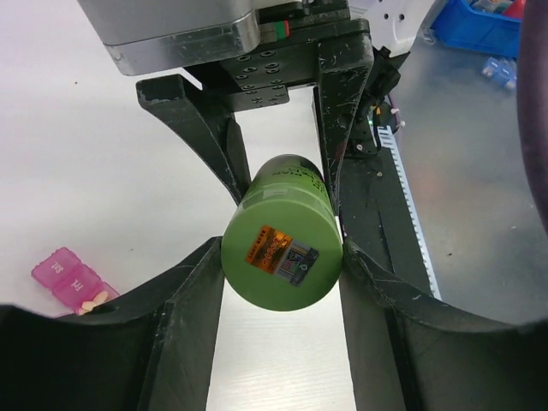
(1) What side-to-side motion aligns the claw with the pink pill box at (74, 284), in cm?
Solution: 20.5 cm left to line up with the pink pill box at (74, 284).
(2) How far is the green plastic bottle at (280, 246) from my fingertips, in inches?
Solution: Close to 0.7 in.
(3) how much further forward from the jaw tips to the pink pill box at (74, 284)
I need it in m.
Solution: Close to 0.070 m.
